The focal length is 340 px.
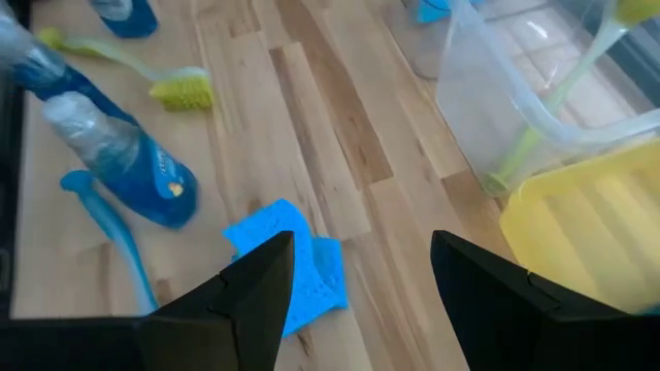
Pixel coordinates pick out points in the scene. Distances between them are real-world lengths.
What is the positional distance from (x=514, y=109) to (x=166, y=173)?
11.72 inches

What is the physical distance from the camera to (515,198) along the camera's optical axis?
300 millimetres

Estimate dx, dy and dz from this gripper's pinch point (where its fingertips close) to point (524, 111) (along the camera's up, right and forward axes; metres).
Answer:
(0.068, 0.115, 0.113)

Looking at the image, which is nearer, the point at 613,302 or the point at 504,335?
the point at 504,335

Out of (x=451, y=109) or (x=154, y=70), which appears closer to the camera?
(x=451, y=109)

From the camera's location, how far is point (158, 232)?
1.151ft

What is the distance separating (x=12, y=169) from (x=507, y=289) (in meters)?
0.525

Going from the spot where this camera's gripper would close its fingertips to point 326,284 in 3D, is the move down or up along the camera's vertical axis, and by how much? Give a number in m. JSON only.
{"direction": "down", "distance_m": 0.071}

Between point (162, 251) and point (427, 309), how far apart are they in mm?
270

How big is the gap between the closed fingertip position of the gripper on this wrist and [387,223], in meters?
0.242

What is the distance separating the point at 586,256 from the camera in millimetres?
324

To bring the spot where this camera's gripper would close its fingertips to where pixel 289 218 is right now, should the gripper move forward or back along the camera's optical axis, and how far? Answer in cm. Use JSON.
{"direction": "forward", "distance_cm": 18.9}

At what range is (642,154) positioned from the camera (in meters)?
0.318

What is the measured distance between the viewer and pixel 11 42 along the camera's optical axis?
26.5 cm

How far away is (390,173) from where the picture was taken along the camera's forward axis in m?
0.370

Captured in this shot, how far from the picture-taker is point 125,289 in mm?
328

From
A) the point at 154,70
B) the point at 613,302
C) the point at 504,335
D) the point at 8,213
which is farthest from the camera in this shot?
the point at 154,70

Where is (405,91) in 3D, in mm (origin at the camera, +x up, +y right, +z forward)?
(117, 85, 414)

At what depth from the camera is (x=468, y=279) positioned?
3.21 inches

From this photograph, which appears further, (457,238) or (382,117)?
(382,117)

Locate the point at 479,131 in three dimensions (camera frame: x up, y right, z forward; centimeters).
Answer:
(5.2, 13.5, 31.6)

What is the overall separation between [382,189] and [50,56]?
33.2 cm

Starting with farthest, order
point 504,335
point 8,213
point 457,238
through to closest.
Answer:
point 8,213 > point 457,238 > point 504,335

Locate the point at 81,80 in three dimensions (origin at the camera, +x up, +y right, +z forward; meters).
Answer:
(0.099, -0.241, 0.313)

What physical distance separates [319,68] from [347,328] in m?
0.312

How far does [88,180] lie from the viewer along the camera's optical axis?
0.361 metres

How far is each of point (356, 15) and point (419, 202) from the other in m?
0.289
